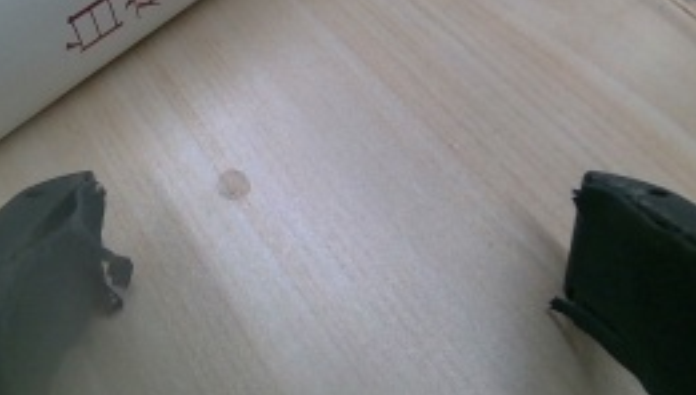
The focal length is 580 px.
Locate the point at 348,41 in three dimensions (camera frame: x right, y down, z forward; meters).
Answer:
(0.000, -0.035, 0.129)

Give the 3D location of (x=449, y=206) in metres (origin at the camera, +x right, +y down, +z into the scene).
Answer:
(0.019, 0.002, 0.113)

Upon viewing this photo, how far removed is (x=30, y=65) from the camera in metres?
0.102

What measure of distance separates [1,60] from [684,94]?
0.137 meters

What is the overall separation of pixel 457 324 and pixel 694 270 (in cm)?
4.0

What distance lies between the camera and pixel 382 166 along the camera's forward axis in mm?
115

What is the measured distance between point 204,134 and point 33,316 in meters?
0.055

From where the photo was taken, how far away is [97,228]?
0.090 metres

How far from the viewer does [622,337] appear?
8.3cm

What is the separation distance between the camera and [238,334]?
3.89 inches

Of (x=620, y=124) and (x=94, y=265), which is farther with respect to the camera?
(x=620, y=124)

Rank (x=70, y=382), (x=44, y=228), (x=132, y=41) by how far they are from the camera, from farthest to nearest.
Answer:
1. (x=132, y=41)
2. (x=70, y=382)
3. (x=44, y=228)

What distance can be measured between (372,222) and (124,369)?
0.051 meters

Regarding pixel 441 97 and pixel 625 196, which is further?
pixel 441 97

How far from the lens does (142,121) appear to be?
0.378 ft

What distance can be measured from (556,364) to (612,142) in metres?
0.047

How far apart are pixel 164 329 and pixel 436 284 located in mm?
48

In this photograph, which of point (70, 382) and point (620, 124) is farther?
point (620, 124)

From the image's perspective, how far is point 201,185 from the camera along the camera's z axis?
0.362 feet

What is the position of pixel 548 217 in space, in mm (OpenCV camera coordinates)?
(37, 4, 114)

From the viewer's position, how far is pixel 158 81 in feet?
0.394

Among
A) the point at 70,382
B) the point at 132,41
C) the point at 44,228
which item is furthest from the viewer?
the point at 132,41

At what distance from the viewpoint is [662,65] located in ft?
0.433
